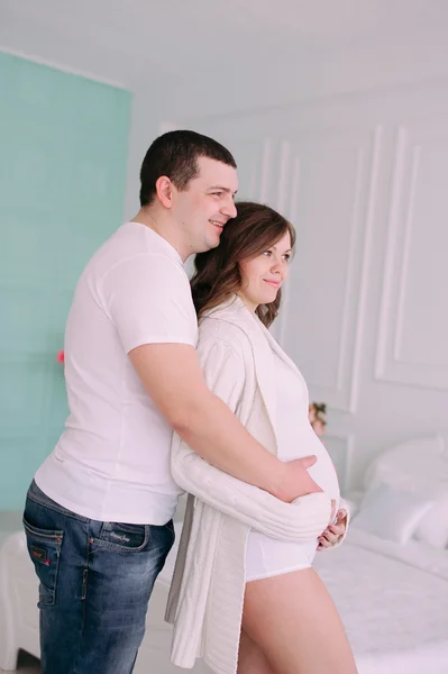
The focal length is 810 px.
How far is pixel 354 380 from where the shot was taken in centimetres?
405

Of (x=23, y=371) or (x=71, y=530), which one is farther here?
(x=23, y=371)

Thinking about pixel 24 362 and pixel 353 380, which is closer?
pixel 353 380

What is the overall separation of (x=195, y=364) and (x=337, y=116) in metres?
3.14

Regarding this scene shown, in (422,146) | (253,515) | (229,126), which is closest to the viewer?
(253,515)

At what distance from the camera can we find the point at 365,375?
13.2 feet

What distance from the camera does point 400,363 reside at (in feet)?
12.7

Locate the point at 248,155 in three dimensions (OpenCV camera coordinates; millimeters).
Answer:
(143, -1051, 4676)

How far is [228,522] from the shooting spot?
1468 mm

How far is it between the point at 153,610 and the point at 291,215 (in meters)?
2.61

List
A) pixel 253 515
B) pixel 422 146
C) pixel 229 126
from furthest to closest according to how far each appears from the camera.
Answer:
pixel 229 126 → pixel 422 146 → pixel 253 515

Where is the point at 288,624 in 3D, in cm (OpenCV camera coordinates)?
(11, 51, 143)

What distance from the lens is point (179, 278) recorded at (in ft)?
4.61

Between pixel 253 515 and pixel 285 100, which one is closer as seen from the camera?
pixel 253 515

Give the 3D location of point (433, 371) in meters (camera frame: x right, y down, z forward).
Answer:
(0.97, 0.16, 3.72)

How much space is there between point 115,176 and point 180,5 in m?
1.69

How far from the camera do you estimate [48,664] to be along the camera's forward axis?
147 cm

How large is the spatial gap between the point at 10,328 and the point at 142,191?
347 cm

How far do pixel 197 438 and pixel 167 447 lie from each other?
0.13m

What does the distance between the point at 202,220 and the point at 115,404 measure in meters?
0.39

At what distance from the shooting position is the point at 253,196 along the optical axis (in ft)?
15.2

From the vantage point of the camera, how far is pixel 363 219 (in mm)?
4070

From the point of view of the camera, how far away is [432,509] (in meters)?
3.23
